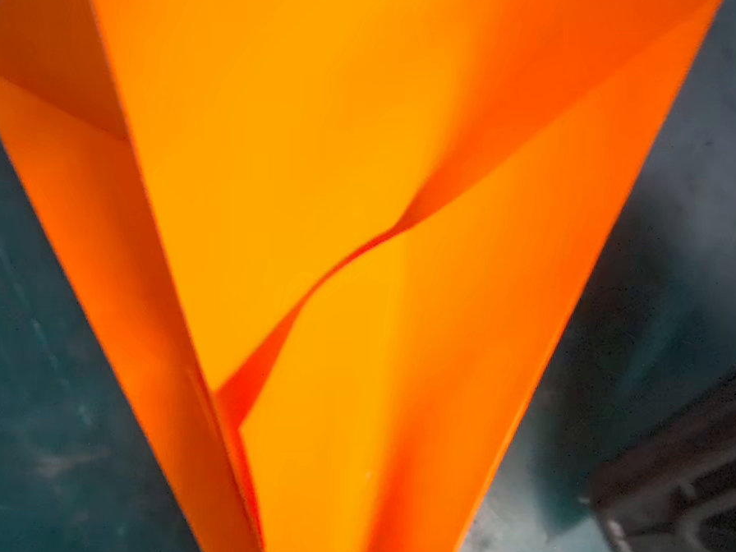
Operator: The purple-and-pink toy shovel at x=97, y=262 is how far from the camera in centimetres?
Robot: purple-and-pink toy shovel not found
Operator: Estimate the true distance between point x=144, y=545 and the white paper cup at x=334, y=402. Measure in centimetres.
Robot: not in view
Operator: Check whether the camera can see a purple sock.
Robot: nope
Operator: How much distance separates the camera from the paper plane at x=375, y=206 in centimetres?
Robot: ~7.7 cm
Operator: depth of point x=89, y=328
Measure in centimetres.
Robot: ~8.3 cm
